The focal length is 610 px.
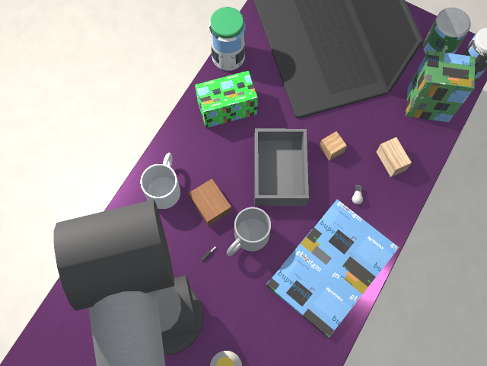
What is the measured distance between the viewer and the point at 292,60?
4.571ft

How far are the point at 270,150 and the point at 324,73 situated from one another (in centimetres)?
22.1

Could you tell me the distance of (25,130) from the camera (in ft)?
7.795

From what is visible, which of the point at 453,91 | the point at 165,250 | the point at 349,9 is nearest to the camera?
the point at 165,250

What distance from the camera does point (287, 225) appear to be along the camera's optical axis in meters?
1.280

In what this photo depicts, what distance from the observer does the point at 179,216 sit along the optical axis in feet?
4.220

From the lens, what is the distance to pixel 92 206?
227.7 cm

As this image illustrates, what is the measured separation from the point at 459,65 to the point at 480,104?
1.299 meters

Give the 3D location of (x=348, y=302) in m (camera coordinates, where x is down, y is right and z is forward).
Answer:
(0.236, 0.208, 1.213)

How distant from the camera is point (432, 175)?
1317 mm

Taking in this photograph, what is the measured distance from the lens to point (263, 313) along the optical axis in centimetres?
122.2

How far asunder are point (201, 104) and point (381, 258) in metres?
0.487

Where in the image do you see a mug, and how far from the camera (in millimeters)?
(250, 230), 1272 millimeters

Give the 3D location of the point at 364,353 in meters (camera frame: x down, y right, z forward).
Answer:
(0.585, 0.417, 2.109)

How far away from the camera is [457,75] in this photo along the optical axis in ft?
3.984

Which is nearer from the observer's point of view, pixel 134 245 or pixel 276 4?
pixel 134 245

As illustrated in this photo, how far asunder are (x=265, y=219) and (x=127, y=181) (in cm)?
31.3

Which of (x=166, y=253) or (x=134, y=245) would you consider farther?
(x=166, y=253)
